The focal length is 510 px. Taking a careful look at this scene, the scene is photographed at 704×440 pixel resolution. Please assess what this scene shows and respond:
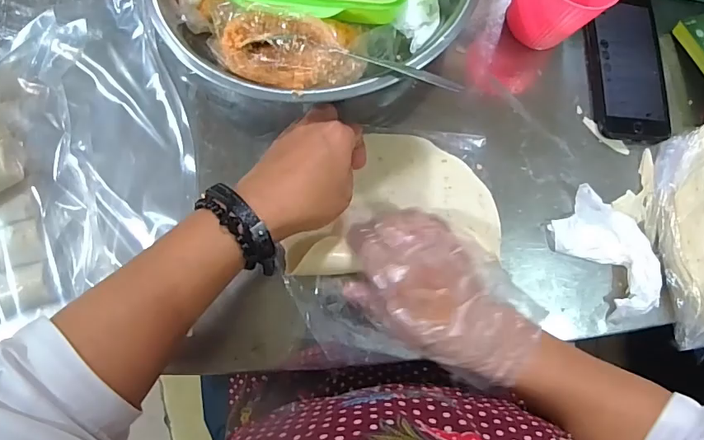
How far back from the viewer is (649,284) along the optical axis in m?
0.375

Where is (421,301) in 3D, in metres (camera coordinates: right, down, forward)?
(0.046, 0.054, 0.331)

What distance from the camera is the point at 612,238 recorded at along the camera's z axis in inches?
15.37

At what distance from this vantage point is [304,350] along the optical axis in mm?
394

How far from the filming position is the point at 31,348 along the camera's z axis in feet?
0.781

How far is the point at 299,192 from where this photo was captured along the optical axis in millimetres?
324

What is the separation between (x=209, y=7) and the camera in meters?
0.363

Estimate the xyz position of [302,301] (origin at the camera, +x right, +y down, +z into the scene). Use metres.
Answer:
(-0.039, 0.063, 0.389)

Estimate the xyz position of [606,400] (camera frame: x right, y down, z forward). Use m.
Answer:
(0.181, 0.131, 0.316)

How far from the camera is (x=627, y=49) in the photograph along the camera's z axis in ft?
1.337

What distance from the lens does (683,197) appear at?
378mm

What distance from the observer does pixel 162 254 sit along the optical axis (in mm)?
289
